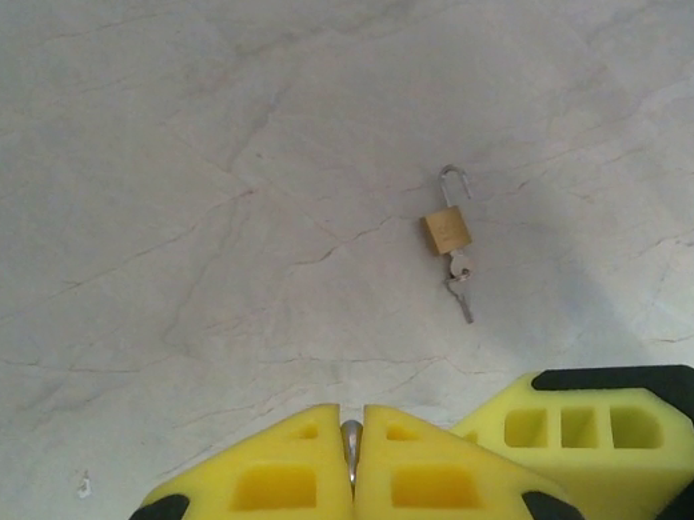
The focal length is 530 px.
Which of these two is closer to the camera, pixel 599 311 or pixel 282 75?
pixel 282 75

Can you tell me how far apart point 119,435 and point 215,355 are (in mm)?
56

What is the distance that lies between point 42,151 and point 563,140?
12.36 inches

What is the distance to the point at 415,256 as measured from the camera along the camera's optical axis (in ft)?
1.002

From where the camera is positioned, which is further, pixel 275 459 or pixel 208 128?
pixel 208 128

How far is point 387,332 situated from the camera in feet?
0.963

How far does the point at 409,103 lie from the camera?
0.319 metres

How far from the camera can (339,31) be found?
0.313 metres

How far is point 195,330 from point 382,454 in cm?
20.6

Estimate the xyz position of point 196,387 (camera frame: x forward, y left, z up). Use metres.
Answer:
(0.260, 0.074, -0.062)

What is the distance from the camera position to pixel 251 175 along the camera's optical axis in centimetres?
28.4

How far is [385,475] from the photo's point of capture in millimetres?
69

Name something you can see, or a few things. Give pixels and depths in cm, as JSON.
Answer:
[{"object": "brass padlock", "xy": [447, 230], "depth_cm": 30.3}, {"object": "desk", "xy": [128, 118], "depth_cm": 26.9}]

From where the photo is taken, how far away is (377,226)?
301mm

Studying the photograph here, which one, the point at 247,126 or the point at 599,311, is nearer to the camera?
the point at 247,126

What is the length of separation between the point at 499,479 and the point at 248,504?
33mm

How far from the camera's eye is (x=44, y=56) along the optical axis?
0.260 meters

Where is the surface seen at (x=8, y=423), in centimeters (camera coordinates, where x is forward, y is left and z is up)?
(23.4, 15.1, -7.3)
